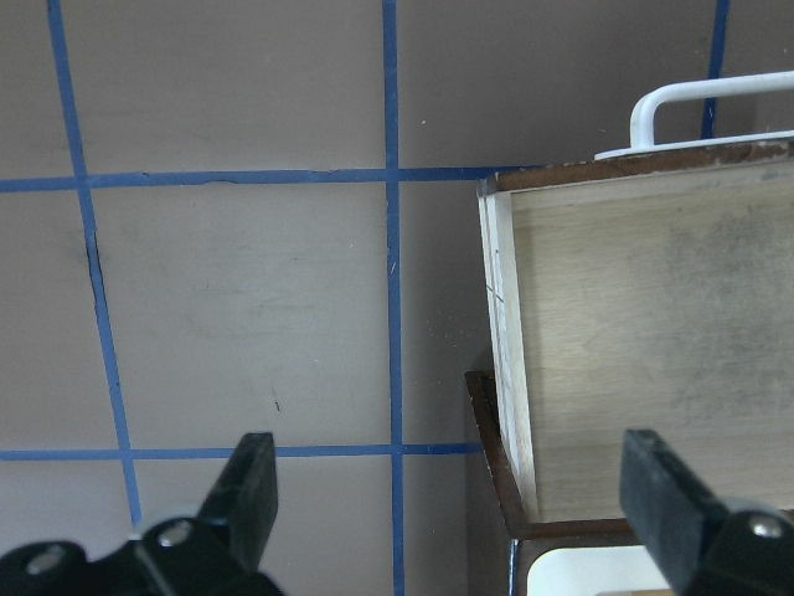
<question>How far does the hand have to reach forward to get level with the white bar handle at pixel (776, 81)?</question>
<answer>0.169 m.</answer>
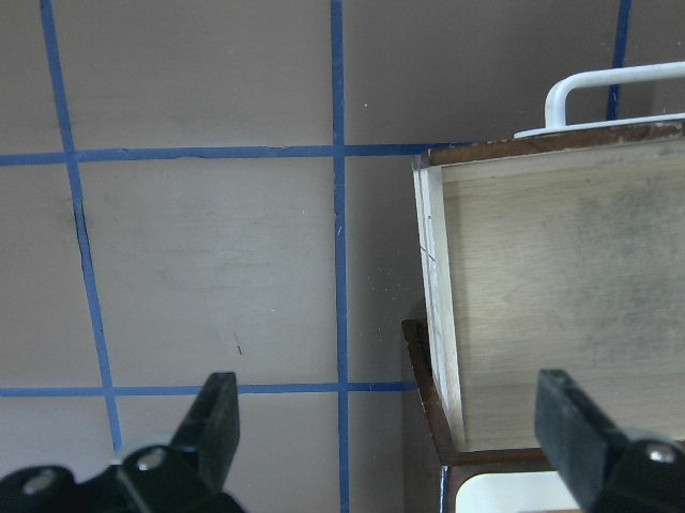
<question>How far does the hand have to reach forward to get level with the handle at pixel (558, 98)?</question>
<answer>0.165 m.</answer>
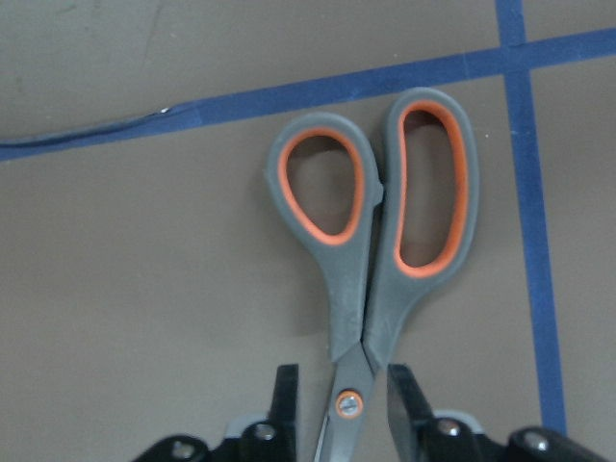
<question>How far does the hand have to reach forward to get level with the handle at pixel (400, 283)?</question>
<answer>0.010 m.</answer>
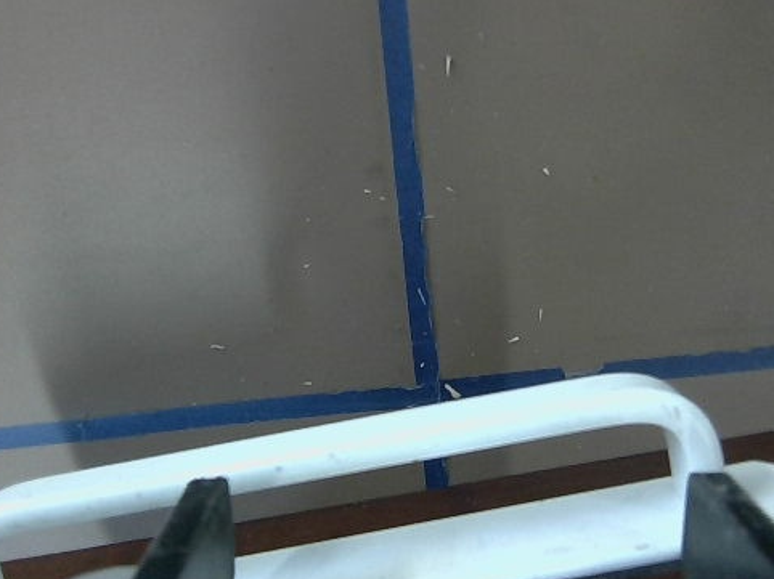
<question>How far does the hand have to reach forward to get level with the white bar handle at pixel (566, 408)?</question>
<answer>0.007 m.</answer>
